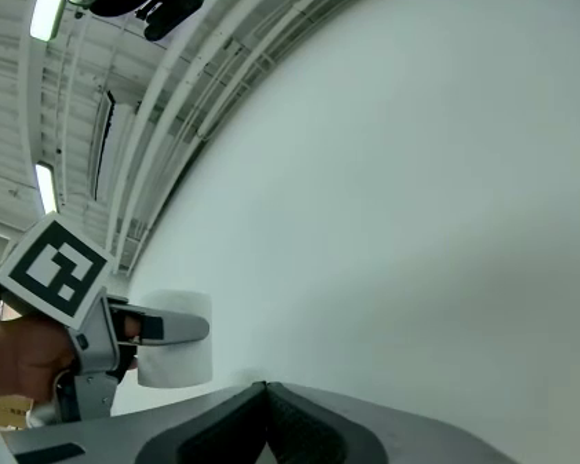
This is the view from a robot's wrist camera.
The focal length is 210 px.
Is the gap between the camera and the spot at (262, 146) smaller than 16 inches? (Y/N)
N
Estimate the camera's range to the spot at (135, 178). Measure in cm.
Looks like 165.5 centimeters.
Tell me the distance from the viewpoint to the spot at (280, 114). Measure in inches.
25.0 inches.
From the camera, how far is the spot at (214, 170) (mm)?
Around 971 millimeters.
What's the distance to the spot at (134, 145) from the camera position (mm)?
That's 1402 millimeters.
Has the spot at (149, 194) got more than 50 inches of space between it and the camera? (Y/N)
Y
